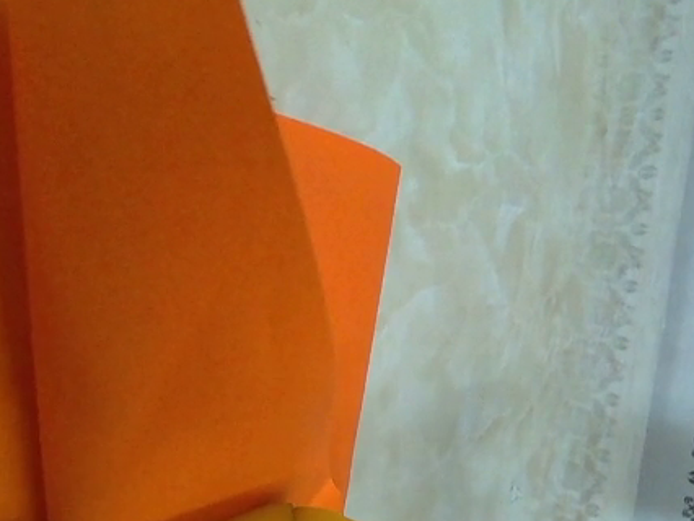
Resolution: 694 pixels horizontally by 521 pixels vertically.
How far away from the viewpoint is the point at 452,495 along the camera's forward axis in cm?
17.1

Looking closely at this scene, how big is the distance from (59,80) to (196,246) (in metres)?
0.022

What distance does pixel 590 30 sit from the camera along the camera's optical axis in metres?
0.243

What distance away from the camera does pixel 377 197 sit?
0.391 feet

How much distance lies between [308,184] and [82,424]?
0.051 metres

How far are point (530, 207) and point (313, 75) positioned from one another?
121 mm

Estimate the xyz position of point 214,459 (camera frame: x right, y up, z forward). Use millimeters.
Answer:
(-17, -25, 77)

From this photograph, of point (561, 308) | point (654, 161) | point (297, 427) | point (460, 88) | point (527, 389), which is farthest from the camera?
point (654, 161)

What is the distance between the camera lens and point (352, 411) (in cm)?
11.8

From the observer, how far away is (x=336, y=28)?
103 millimetres

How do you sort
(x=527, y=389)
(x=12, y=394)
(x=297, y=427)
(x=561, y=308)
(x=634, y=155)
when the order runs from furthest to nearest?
(x=634, y=155)
(x=561, y=308)
(x=527, y=389)
(x=297, y=427)
(x=12, y=394)

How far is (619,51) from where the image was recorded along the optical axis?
0.291 meters

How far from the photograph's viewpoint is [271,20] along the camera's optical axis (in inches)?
3.51

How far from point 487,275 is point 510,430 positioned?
6.5 centimetres

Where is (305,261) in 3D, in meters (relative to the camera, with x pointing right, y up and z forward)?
(-0.005, 0.000, 0.081)

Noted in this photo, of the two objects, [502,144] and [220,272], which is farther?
[502,144]

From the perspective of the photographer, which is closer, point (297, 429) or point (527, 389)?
point (297, 429)

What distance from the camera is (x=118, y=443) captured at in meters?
0.066

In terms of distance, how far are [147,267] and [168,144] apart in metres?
0.013

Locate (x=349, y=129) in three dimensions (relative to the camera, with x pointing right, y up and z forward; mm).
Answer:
(0, 22, 109)

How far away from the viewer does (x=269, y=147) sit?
7.2cm

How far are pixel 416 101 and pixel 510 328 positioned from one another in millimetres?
94

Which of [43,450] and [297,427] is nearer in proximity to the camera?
[43,450]
